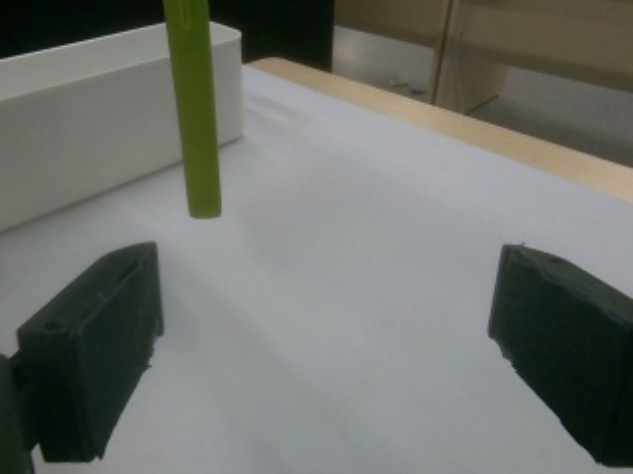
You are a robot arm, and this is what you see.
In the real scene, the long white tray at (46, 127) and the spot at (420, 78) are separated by 240.2 cm, point to point.
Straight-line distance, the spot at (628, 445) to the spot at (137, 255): 9.3 cm.
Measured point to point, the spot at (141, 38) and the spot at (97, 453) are 42.4 cm apart.
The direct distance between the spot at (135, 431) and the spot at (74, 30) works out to 66.9 cm.
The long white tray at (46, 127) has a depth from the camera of 28.8 cm.
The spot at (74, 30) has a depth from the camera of 63.5 cm.
